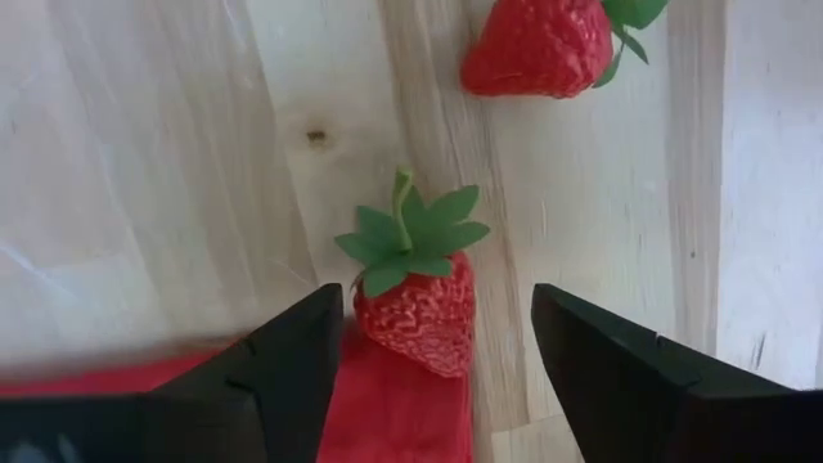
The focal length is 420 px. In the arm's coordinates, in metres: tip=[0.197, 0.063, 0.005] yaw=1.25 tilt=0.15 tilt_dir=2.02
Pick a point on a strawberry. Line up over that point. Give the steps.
Strawberry: at (418, 302)
Where the gripper would land: (449, 302)
Error right in the image ≈ -0.009 m
Error up in the image ≈ 0.001 m
Image right, in the arm's axes = (cos(yaw), sin(yaw)) = (cos(1.25), sin(1.25)) = (0.315, 0.949)
Image up, in the arm's axes = (-sin(yaw), cos(yaw)) = (-0.949, 0.315)
Move = error right · image right + error up · image up = -0.009 · (0.315, 0.949) + 0.001 · (-0.949, 0.315) = (-0.004, -0.008) m
New position = tip + move = (0.197, 0.063) + (-0.004, -0.008) = (0.193, 0.055) m
Length of the move = √((-0.004)² + (-0.008)²) = 0.009 m
Lined up before the move (within 0.02 m)? 0.009 < 0.02, so yes
